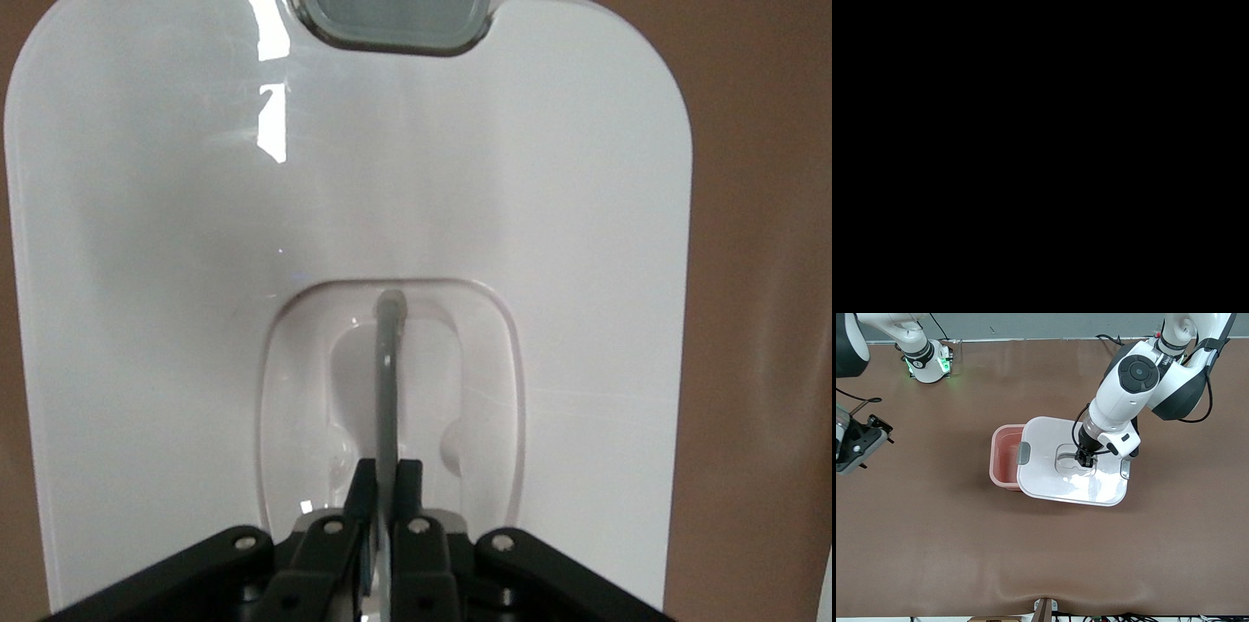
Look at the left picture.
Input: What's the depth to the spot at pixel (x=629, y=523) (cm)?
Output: 19.7 cm.
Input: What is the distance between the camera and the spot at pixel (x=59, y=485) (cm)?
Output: 16.1 cm.
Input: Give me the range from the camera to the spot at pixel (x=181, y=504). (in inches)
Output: 6.7 in.
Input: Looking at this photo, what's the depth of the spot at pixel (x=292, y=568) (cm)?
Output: 9.6 cm.
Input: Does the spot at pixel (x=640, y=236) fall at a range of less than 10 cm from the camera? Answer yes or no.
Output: No.
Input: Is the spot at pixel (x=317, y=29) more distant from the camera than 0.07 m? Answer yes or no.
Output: Yes.
